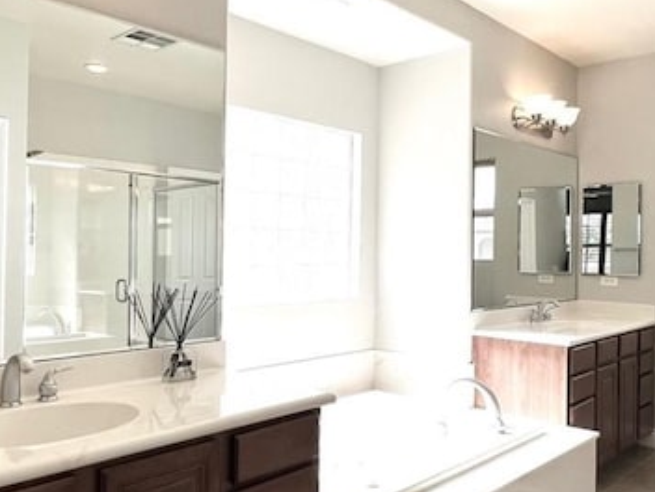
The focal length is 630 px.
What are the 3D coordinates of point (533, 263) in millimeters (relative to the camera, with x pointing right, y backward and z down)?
(1345, -4176, 115)

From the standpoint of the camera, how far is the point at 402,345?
3907 millimetres

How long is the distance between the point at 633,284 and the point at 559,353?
1.41 m

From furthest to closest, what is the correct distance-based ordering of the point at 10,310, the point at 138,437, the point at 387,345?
the point at 387,345
the point at 10,310
the point at 138,437

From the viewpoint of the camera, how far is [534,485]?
2.65 metres

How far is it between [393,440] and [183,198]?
168 centimetres

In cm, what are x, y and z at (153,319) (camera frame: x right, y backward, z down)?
(-60, -213, 25)

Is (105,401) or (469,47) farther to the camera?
(469,47)

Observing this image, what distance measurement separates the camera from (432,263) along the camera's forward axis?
3.76 m

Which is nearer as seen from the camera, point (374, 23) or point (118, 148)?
point (118, 148)

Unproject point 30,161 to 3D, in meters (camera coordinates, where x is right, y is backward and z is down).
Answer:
(-0.87, -1.82, -0.25)

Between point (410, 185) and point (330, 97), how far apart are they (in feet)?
2.37

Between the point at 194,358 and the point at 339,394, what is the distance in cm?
168

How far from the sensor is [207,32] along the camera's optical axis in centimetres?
225

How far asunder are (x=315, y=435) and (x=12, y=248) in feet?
3.39

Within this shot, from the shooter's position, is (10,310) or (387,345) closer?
(10,310)

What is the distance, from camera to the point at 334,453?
291cm

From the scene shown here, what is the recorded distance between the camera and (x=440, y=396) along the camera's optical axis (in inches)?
146

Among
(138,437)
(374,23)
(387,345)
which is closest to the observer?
(138,437)

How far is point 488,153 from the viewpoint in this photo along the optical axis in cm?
376

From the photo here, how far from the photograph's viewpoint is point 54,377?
183cm

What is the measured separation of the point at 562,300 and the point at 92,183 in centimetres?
351

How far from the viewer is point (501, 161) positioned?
3.87 metres
